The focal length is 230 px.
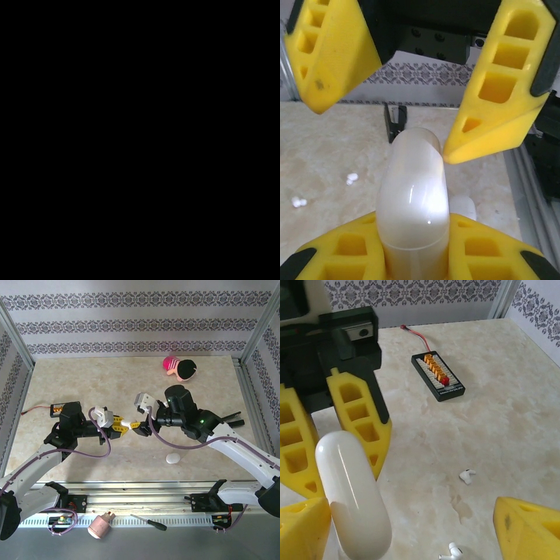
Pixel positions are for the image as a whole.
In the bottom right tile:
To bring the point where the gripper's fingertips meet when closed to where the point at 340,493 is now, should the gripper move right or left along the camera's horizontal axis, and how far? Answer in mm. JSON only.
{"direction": "left", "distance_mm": 28}

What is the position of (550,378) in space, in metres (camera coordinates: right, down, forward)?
(0.337, -0.108, 0.603)

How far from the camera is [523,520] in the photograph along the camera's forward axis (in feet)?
0.238

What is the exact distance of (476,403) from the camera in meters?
0.514

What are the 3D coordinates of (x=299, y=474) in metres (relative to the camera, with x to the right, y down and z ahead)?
(-0.058, 0.026, 0.107)

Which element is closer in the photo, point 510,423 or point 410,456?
point 410,456

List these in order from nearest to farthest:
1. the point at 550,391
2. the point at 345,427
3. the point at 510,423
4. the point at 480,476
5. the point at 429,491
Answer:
the point at 345,427 → the point at 429,491 → the point at 480,476 → the point at 510,423 → the point at 550,391

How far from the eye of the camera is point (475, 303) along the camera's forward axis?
0.751 meters

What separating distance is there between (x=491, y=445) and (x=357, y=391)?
0.373 metres

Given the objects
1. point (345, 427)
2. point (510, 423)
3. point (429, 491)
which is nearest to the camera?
point (345, 427)

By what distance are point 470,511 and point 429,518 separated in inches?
2.65

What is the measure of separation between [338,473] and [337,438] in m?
0.016

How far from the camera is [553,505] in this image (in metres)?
0.392

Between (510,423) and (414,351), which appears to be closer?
(510,423)

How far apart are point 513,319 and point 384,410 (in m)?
0.779

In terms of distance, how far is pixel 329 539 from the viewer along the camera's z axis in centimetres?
31.4

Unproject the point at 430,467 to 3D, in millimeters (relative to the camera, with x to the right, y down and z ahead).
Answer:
(18, 83, 405)

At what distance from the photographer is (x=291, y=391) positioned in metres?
0.111

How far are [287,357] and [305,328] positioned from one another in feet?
0.063

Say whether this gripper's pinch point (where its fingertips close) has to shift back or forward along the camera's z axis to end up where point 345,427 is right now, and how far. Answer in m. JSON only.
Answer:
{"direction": "forward", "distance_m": 0.025}

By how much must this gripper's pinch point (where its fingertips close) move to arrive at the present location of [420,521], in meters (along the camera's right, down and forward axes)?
(0.003, 0.119, 0.254)

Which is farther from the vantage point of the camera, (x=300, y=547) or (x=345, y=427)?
(x=345, y=427)

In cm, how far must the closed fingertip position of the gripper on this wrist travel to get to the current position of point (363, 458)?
3.0

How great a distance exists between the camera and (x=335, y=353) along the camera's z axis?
0.398 ft

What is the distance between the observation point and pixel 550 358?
25.92 inches

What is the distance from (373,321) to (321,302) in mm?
31

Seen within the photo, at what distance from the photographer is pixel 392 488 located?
37.1 centimetres
